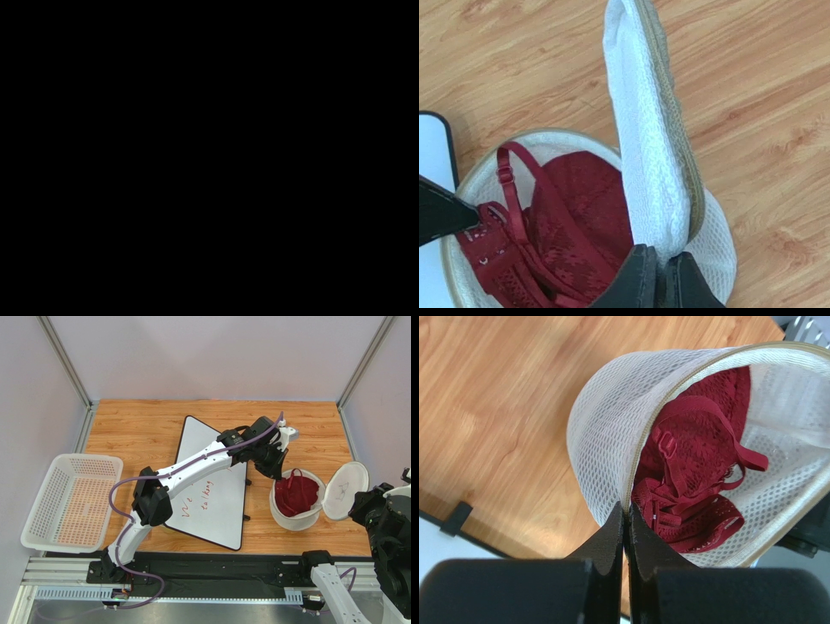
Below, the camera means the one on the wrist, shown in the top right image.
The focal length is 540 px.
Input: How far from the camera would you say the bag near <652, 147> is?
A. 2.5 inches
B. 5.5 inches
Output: B
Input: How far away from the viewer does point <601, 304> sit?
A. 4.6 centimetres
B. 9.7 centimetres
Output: B
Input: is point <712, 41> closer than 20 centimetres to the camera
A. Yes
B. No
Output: B
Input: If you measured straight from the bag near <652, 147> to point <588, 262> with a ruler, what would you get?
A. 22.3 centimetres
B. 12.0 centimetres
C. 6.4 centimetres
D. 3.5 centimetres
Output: A
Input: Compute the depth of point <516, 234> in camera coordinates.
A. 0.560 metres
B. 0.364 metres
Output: B
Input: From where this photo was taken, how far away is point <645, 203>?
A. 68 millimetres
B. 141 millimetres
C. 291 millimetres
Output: B
